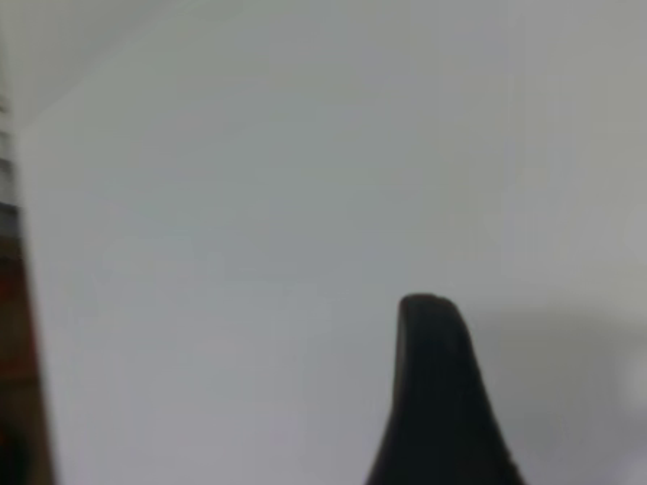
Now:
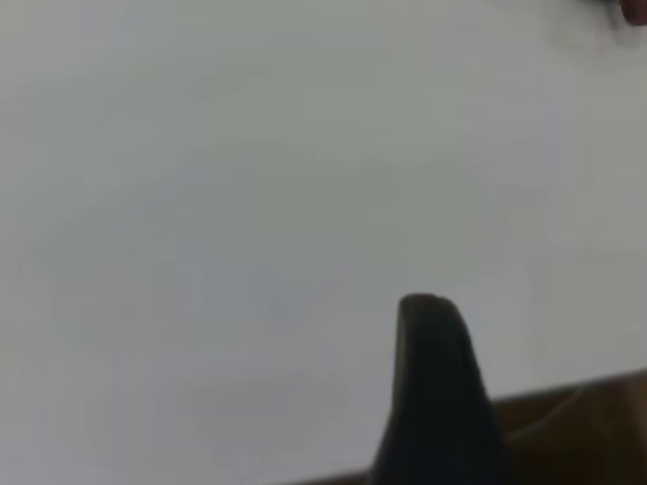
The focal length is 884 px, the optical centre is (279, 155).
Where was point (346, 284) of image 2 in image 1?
[612, 442]
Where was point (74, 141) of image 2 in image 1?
[325, 297]
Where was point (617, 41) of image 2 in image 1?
out of view
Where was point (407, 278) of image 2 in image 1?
out of view
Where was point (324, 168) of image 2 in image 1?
[575, 317]
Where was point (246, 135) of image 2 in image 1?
[489, 283]
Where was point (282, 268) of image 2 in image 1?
[545, 426]
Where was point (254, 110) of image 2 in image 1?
[492, 255]
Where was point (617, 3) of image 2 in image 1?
out of view
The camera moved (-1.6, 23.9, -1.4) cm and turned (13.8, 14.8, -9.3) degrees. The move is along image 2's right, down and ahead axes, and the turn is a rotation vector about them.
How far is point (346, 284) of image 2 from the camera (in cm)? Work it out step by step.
Same point in image 1: (612, 442)
Lens distortion: small
With the camera's turn undone = (612, 442) rotated by (-13.8, -14.8, 9.3) degrees = (323, 714)
Disparity in y = 714 - 284 = 430 px
Pixels from centre = 714 - 155 = 559 px
Depth = (focal length × move down - pixels from centre × move ahead) / disparity = (884 × 23.9 - 559 × (-1.4)) / 430 = (21127.6 - (-782.6)) / 430 = 21910.2 / 430 = 51.0 cm
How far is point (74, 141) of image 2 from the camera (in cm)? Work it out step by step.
Same point in image 1: (325, 297)
Lens distortion: small
With the camera's turn undone = (325, 297) rotated by (-13.8, -14.8, 9.3) degrees = (44, 522)
Disparity in y = 522 - 141 = 381 px
Pixels from centre = 522 - 155 = 367 px
Depth = (focal length × move down - pixels from centre × move ahead) / disparity = (884 × 23.9 - 367 × (-1.4)) / 381 = (21127.6 - (-513.8)) / 381 = 21641.4 / 381 = 56.8 cm
